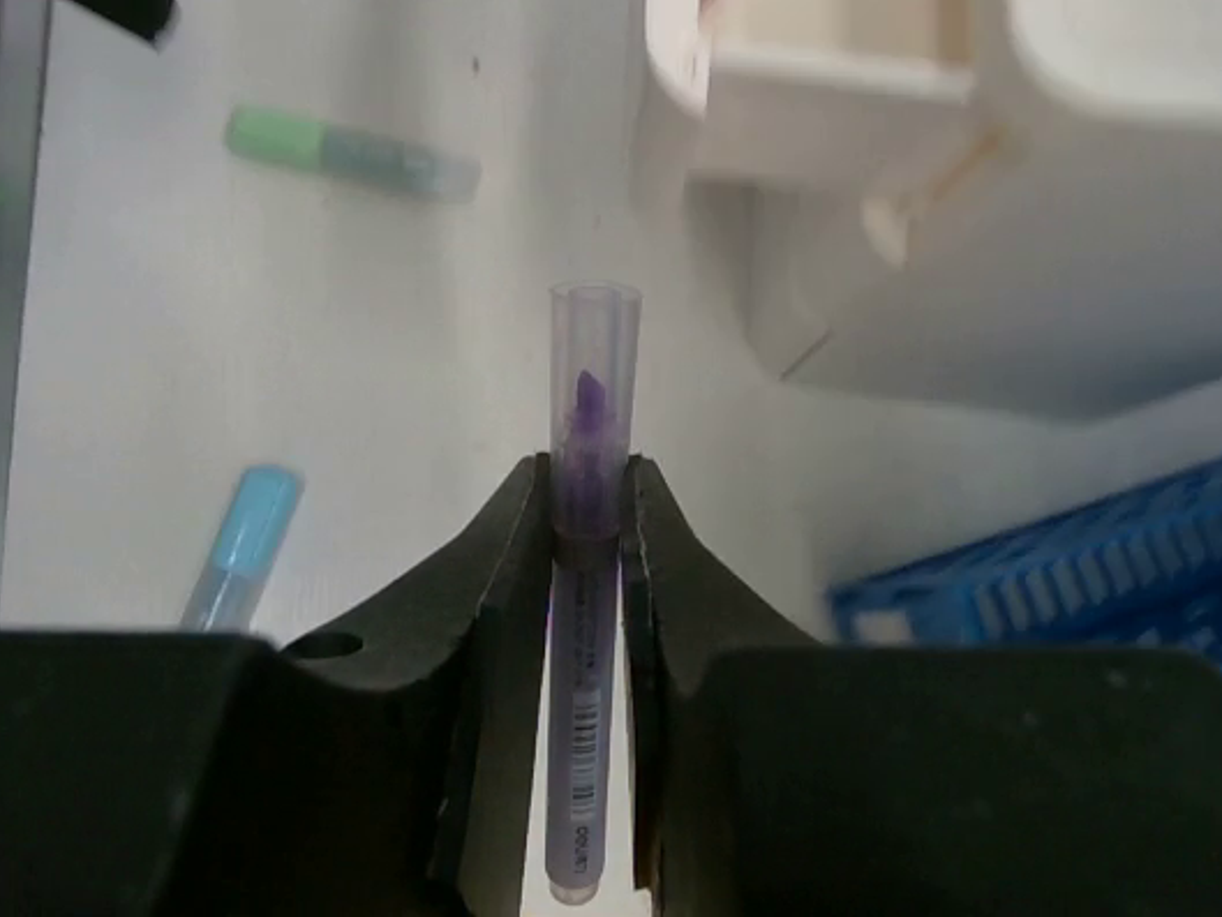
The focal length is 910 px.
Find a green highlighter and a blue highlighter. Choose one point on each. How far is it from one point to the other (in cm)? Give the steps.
Green highlighter: at (271, 137), depth ≈ 43.4 cm
Blue highlighter: at (241, 560), depth ≈ 38.1 cm
Difference in the image plane ≈ 19.3 cm
Depth difference = 43.4 − 38.1 = 5.3 cm
Straight-line distance = √(difference in the image plane² + depth difference²) = √(19.3² + 5.3²) = 20.0 cm
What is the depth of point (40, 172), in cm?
43.1
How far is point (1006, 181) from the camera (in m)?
0.244
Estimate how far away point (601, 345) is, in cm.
13.7
